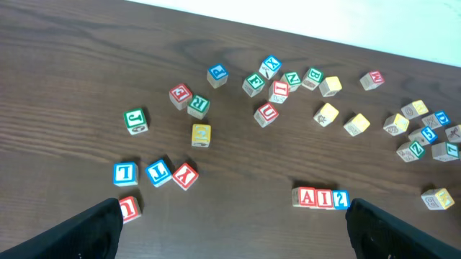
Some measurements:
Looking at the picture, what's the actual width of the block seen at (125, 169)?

3.5 centimetres

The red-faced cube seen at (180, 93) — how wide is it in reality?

3.7 centimetres

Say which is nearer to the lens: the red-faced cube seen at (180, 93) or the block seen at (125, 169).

the block

